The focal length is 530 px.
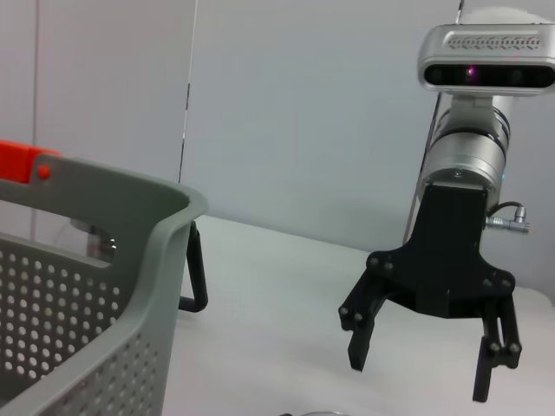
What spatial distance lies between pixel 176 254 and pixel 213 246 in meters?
0.504

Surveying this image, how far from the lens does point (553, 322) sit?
68.1 cm

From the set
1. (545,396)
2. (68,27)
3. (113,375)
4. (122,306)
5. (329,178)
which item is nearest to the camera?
(113,375)

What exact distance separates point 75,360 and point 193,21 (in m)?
0.725

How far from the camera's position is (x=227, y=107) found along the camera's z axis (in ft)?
2.784

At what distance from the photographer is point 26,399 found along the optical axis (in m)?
0.166

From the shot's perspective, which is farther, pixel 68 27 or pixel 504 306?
pixel 68 27

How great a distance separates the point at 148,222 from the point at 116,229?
0.024 metres

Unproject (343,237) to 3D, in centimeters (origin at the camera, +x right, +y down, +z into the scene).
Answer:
(11.6, 4.3, 84.8)

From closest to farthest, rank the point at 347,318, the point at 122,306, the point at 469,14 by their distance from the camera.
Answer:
the point at 122,306 < the point at 347,318 < the point at 469,14

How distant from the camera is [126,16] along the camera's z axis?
82.7cm

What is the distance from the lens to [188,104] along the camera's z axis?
864 mm

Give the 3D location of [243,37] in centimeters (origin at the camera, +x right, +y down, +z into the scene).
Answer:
(-4.4, -26.7, 81.6)

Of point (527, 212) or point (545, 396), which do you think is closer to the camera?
point (545, 396)

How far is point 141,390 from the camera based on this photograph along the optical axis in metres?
0.259

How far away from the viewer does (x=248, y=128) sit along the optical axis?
84.8 centimetres

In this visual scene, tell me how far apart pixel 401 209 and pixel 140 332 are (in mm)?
632

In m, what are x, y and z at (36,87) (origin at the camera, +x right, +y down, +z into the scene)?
(-0.220, -0.117, 0.501)

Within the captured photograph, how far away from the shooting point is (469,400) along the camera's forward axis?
0.477m

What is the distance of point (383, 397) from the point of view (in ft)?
1.517

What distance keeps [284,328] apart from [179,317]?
0.361ft

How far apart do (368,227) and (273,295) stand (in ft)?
0.878
